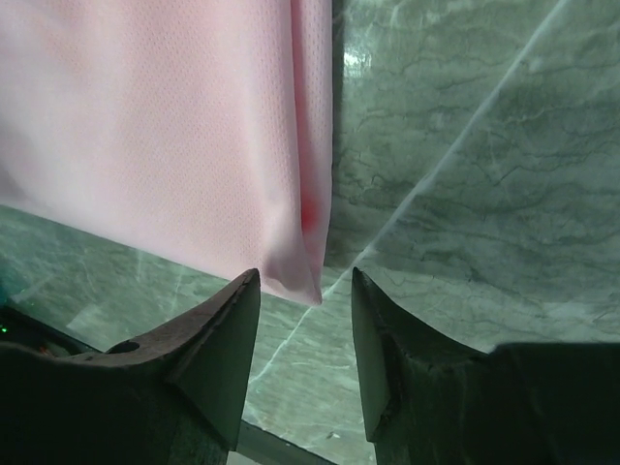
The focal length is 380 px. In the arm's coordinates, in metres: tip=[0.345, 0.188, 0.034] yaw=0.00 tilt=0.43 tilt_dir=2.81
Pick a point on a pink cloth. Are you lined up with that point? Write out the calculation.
Pink cloth: pixel (167, 125)
Going straight down, the gripper lands at: (304, 277)
Gap right in the image ≈ -0.055 m
Gap up in the image ≈ 0.051 m
Image right, in the arm's axes = (cos(yaw), sin(yaw)) = (cos(0.00), sin(0.00)) = (1.000, 0.000)
Image up, in the arm's axes = (-sin(yaw), cos(yaw)) = (0.000, 1.000)
Move = gap right × image right + gap up × image up = -0.055 × (1.000, 0.000) + 0.051 × (0.000, 1.000) = (-0.055, 0.051) m
New position = tip + move = (0.345, 0.188) + (-0.055, 0.051) = (0.290, 0.239) m
Distance to move = √((-0.055)² + 0.051²) = 0.075 m
Lined up (within 0.02 m)? 0.075 ≥ 0.02, so no
